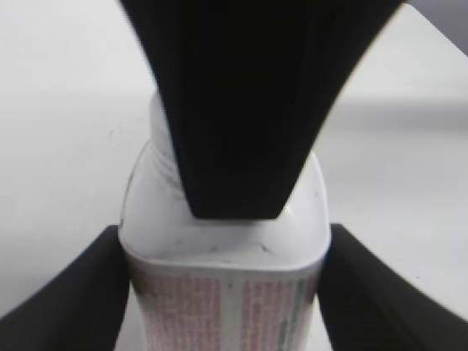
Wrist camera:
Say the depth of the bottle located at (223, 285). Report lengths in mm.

99

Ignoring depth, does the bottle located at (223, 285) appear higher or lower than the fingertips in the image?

lower

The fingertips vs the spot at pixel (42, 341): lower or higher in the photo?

higher

